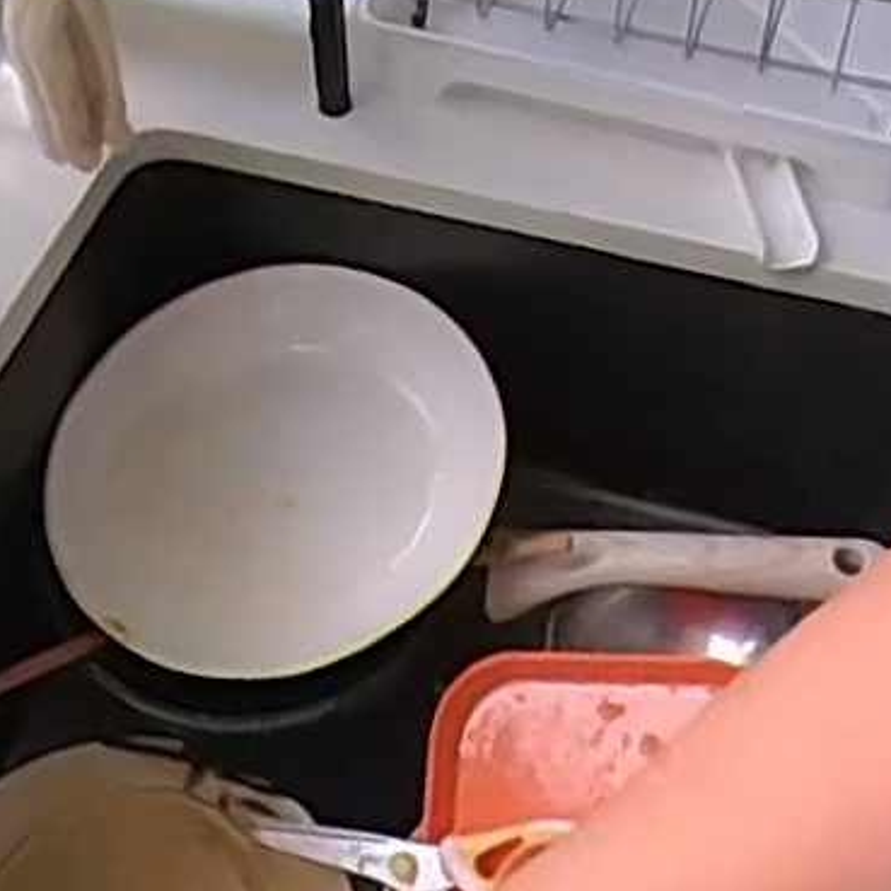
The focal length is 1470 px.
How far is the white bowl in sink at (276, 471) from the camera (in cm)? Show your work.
Endpoints: (43, 471), (506, 471)
Physical span ~ 20.1 cm
Span in pixels = 506 - 43 = 463 px
Depth = focal length * physical span / span in pixels = 1470 * 20.1 / 463 = 63.8 cm
